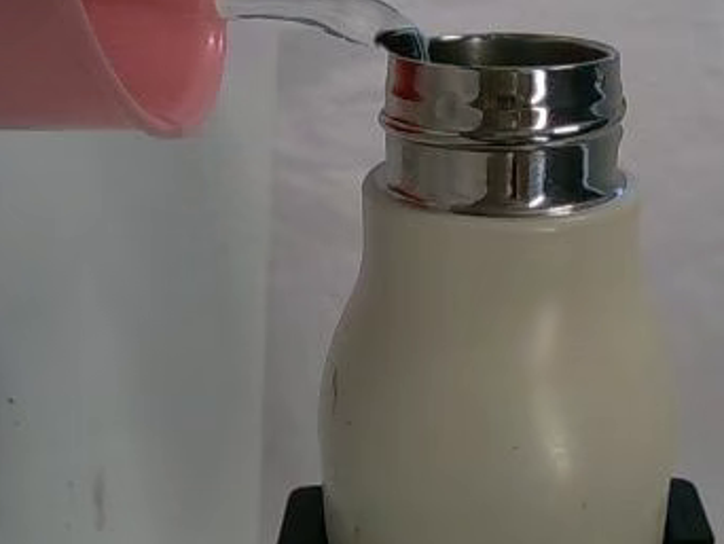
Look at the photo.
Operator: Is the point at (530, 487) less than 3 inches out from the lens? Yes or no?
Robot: no
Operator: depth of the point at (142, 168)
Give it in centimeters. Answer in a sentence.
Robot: The estimated depth of the point at (142, 168) from the camera is 33.0 centimeters.
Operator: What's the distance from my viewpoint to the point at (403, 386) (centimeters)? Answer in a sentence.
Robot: In this image, the depth of the point at (403, 386) is roughly 14.0 centimeters.
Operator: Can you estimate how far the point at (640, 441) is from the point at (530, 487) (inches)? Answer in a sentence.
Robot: The segment joining the point at (530, 487) and the point at (640, 441) has a length of 0.8 inches.
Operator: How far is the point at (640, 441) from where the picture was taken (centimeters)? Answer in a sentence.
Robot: The range from the camera to the point at (640, 441) is 14.0 centimeters.
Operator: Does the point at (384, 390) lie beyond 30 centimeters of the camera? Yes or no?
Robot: no
